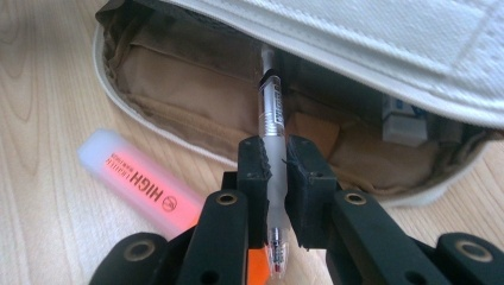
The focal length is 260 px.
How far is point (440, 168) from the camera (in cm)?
12.3
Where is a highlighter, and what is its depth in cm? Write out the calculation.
Location: (139, 181)
Opposite edges: (125, 199), (156, 164)
Size in pixels = sqrt((156 - 125)^2 + (199 - 164)^2) = 47 px
True size: about 2.2 cm
Depth = focal length * true size / size in pixels = 260 * 2.2 / 47 = 12.2 cm
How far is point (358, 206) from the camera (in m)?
0.066
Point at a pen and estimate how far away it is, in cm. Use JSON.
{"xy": [271, 112], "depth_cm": 10.0}
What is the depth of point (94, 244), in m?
0.133
